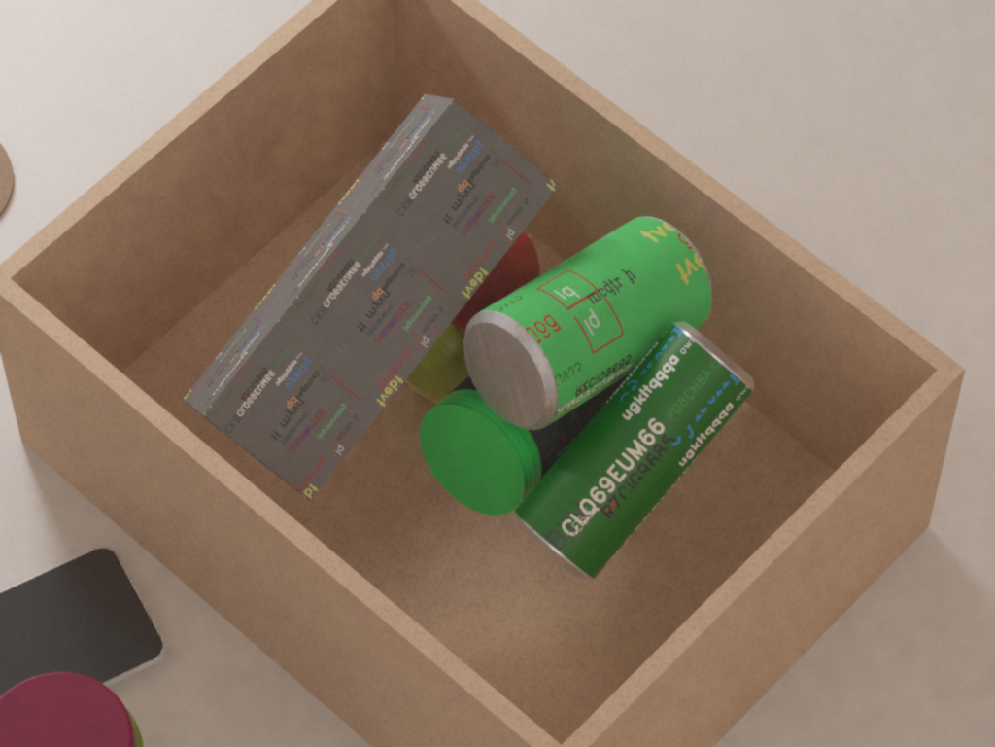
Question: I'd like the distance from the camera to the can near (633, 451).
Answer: Around 6ft.

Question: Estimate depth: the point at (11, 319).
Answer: Around 6ft.

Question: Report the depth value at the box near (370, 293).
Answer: It's roughly 6ft from the lens.

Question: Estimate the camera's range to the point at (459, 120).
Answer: About 6ft from the camera.

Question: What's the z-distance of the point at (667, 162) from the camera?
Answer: Around 6ft.

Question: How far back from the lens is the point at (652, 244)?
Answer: Roughly 6ft.

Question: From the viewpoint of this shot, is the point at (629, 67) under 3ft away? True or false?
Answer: false

